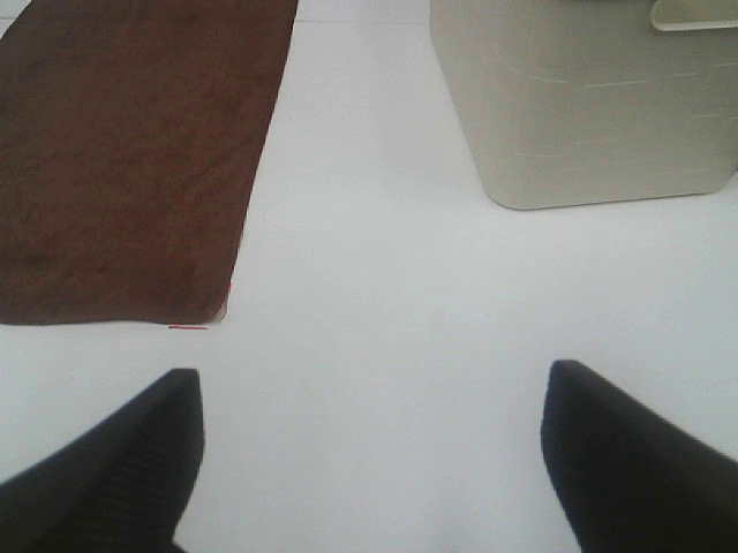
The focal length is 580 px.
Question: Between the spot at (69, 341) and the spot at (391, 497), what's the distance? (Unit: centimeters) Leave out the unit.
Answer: 23.0

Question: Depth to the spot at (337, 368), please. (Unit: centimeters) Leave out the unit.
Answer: 35.8

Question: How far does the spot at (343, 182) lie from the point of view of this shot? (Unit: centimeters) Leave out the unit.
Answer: 46.3

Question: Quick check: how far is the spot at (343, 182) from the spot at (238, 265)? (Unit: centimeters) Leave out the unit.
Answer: 11.0

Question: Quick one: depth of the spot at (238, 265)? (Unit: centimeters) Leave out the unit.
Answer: 41.2

